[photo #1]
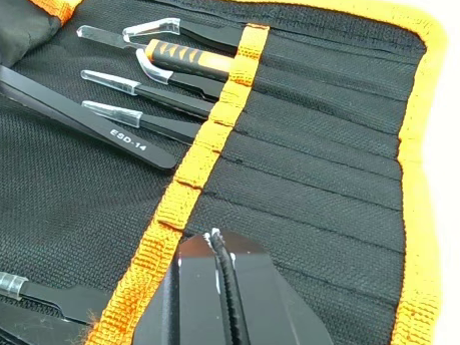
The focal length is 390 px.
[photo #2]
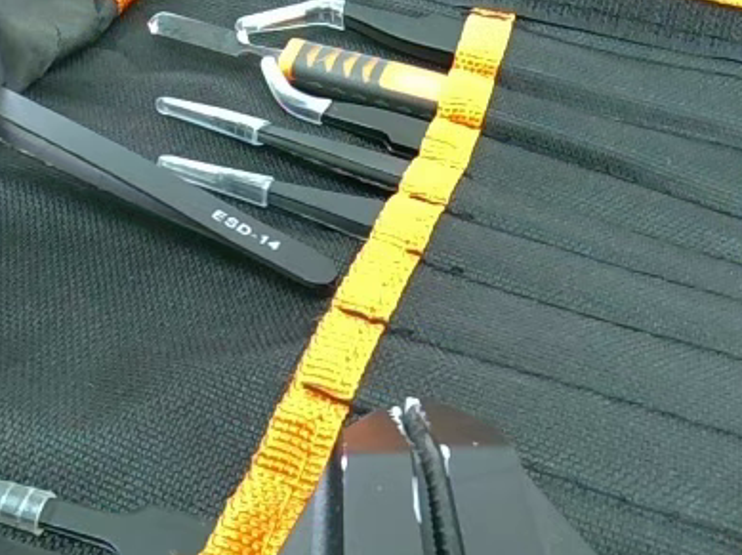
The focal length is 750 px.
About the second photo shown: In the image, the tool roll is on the right.
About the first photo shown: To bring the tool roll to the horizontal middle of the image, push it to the left.
